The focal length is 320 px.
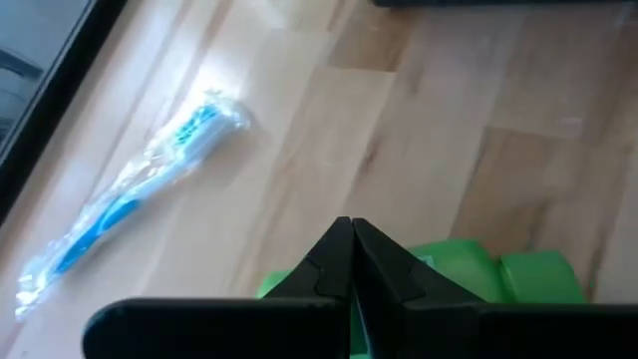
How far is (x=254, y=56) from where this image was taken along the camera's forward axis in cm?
19.7

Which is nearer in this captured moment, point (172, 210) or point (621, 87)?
point (621, 87)

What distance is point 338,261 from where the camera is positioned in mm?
74

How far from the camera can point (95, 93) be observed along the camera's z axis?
10.55 inches

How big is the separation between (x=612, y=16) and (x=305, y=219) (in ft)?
0.468

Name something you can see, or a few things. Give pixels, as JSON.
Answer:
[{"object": "small green bottle", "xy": [469, 282]}]

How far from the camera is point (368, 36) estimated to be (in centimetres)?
16.5

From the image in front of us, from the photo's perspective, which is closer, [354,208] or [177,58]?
[354,208]

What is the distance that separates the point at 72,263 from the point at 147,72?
14.3cm

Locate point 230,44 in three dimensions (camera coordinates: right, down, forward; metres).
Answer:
(-0.059, -0.090, 0.211)

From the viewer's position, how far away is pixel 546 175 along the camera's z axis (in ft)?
0.369

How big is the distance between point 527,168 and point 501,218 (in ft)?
0.069

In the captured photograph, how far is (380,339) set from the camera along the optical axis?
0.237 ft

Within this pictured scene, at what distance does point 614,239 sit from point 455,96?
0.074 metres

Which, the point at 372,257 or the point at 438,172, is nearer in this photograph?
the point at 372,257

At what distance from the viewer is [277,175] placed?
162 mm

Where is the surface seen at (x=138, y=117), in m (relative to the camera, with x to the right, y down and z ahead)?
(-0.131, -0.047, 0.230)

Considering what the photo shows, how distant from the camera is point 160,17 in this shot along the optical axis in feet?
0.852
